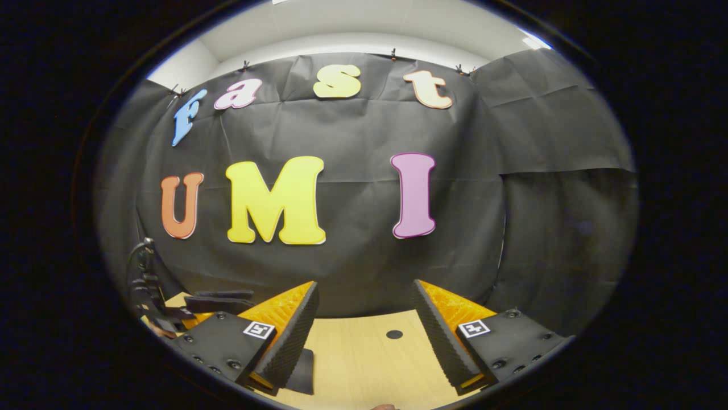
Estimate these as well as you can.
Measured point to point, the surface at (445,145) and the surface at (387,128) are 231mm apart.
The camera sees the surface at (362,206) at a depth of 608mm.
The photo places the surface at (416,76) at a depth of 633mm.
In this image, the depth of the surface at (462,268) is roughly 643mm.
